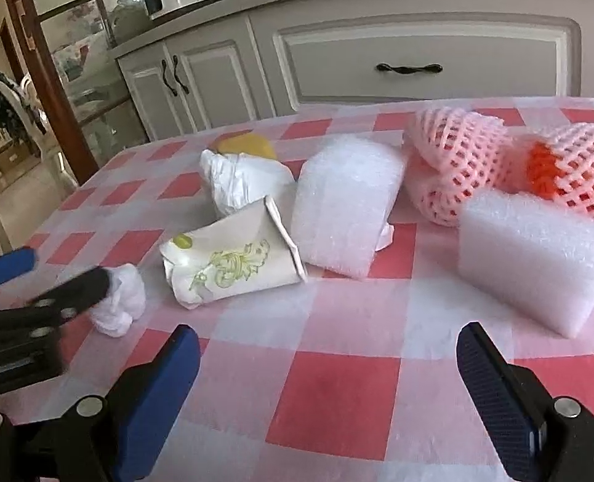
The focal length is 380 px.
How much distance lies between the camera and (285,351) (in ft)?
0.673

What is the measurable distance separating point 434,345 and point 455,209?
8.7 centimetres

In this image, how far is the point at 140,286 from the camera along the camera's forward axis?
0.249 meters

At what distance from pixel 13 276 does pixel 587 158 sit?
379 millimetres

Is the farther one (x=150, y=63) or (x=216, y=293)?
(x=150, y=63)

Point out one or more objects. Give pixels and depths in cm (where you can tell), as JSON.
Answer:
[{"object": "crushed paper cup", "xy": [230, 259], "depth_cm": 22.8}, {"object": "white wad", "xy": [242, 179], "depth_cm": 25.4}, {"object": "foam sheet", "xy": [346, 206], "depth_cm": 20.9}, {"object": "foam block", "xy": [542, 249], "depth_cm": 14.8}, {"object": "glass door", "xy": [48, 10]}]

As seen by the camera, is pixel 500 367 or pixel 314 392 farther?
pixel 314 392

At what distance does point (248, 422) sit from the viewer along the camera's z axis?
0.577 ft

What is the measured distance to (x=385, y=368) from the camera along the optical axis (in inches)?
7.08

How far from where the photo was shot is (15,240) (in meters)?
2.266

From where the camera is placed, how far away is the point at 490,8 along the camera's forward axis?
452 mm

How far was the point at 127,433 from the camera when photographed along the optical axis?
0.235ft

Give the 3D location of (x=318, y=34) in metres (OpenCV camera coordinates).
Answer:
(0.037, -0.420, 0.689)

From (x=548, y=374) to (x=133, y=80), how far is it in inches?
58.47

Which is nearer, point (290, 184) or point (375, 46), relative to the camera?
point (290, 184)

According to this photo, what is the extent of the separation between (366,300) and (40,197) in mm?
3375

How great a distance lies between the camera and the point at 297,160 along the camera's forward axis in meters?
0.390

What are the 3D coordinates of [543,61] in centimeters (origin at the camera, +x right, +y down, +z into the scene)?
(38.0, -28.2, 45.0)
